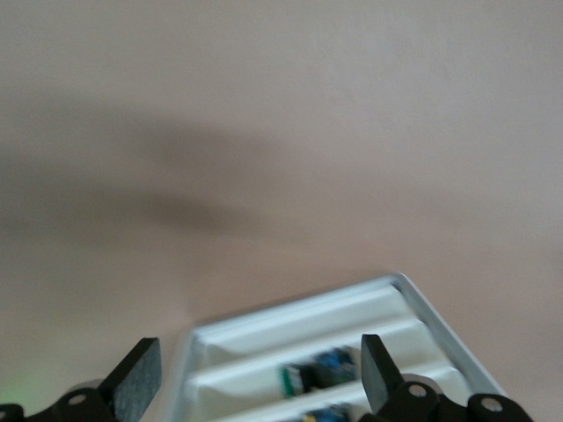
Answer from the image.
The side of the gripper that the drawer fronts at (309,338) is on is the right.
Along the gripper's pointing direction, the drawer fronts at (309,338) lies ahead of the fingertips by 217 millimetres.
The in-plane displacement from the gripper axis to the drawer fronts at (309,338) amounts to 38 millimetres right and 99 millimetres down.
